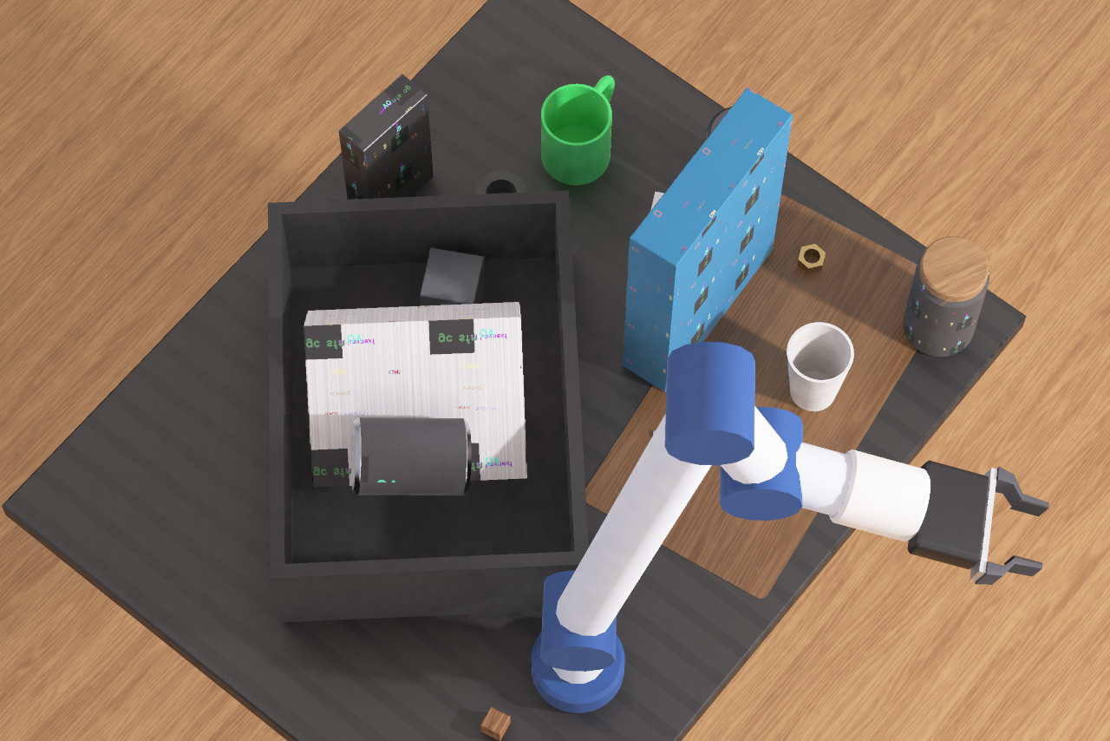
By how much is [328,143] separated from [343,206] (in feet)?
3.758

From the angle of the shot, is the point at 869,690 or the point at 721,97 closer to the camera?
the point at 869,690

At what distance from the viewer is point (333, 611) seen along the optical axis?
9.332 ft

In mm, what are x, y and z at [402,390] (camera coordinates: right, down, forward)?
(-147, 19, 2842)

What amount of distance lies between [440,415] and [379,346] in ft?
0.294

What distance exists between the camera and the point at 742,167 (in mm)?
2762

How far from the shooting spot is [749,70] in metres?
4.107

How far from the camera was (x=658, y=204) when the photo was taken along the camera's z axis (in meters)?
2.745

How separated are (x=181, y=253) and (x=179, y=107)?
9.05 inches

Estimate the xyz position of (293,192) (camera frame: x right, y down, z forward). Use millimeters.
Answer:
(-358, -244, 4023)

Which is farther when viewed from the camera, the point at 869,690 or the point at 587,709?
the point at 869,690

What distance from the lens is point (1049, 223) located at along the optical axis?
157.72 inches

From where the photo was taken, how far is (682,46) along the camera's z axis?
4.124 meters

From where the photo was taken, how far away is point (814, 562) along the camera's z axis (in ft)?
9.492

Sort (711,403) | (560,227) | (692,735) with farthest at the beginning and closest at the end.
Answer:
(692,735) > (560,227) > (711,403)

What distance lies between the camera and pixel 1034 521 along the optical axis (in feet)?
12.530

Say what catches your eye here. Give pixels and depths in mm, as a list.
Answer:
- jar (946,296): 2867 mm

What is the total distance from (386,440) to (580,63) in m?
0.563
